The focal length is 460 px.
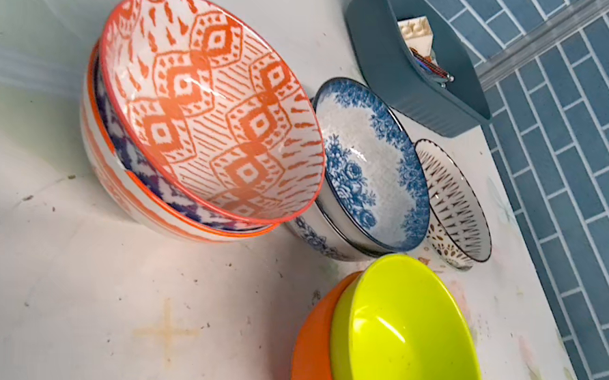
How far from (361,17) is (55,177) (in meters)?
0.419

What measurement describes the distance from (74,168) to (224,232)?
89mm

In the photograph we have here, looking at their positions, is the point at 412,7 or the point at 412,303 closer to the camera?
the point at 412,303

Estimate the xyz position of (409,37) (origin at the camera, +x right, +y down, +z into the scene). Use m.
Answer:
(0.148, -0.196, 0.620)

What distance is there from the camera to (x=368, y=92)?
0.342 m

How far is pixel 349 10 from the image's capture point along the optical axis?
575mm

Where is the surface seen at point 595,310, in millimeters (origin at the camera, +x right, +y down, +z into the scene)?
(475, 184, 689)

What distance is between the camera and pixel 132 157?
0.188 metres

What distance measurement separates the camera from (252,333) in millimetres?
274

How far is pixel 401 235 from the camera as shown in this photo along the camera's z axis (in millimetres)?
311

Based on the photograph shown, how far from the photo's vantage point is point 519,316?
1.890 feet

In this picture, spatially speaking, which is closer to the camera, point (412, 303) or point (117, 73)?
point (117, 73)

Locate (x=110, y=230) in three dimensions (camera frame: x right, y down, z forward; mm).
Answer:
(-94, 19, 240)

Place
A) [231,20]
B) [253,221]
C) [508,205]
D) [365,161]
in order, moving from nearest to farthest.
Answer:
[253,221] → [231,20] → [365,161] → [508,205]

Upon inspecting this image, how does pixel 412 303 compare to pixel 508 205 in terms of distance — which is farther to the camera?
pixel 508 205

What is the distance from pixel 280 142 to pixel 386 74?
0.951 ft

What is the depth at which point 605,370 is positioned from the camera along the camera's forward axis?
2.182 ft

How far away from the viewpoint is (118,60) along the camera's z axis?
219 mm

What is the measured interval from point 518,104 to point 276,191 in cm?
71.1

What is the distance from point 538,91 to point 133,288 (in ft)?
2.568

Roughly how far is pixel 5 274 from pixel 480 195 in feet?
2.004

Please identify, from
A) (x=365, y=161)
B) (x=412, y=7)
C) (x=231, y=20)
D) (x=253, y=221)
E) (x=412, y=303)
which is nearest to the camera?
(x=253, y=221)

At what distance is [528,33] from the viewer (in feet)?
2.679
